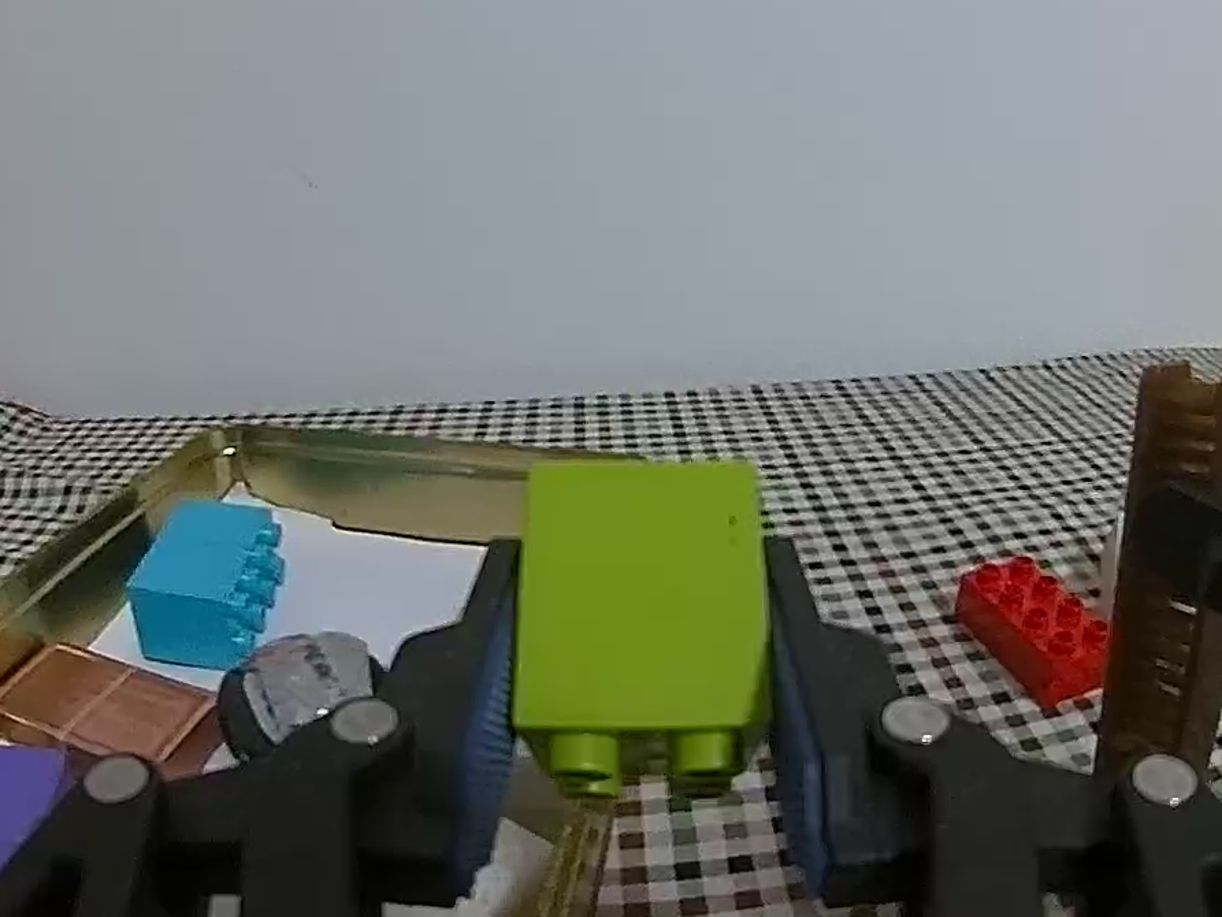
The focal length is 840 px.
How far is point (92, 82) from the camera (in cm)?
35.6
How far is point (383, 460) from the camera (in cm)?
28.1
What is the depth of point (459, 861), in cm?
6.4
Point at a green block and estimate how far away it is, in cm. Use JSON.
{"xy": [645, 598], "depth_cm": 8.9}
